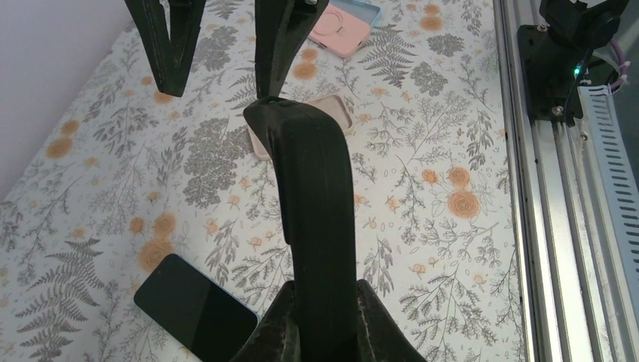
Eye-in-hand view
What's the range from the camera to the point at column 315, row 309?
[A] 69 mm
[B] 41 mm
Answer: [A]
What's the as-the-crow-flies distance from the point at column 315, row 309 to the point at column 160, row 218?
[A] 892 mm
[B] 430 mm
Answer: [B]
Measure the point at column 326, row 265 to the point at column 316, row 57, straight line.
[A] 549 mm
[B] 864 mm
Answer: [A]
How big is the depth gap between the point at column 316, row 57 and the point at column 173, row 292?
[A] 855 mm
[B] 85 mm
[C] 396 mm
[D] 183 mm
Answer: [D]
